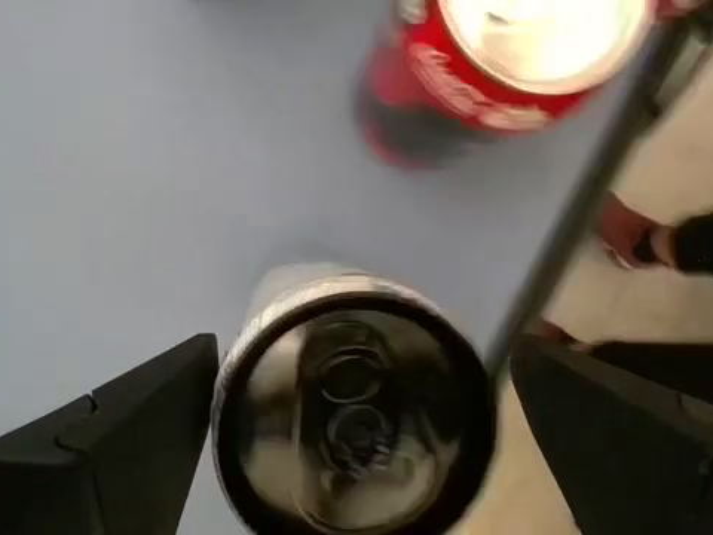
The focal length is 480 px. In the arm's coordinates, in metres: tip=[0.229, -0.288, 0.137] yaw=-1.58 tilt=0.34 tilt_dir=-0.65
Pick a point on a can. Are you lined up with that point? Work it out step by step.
Can: at (355, 409)
Where the gripper would land: (367, 355)
Gap right in the picture: about -0.007 m
Gap up in the picture: about -0.007 m
Picture right, in the arm's axes = (cos(yaw), sin(yaw)) = (cos(-1.58), sin(-1.58)) = (-0.009, -1.000)
Picture up, in the arm's axes = (-sin(yaw), cos(yaw)) = (1.000, -0.009)
Move = gap right * picture right + gap up * picture up = -0.007 * (-0.009, -1.000) + (-0.007) * (1.000, -0.009) = (-0.007, 0.007) m
Target = tip + move = (0.229, -0.288) + (-0.007, 0.007) = (0.222, -0.281) m
Length of the move = sqrt((-0.007)^2 + 0.007^2) = 0.010 m
Lined up (within 0.02 m)? 0.010 < 0.02, so yes
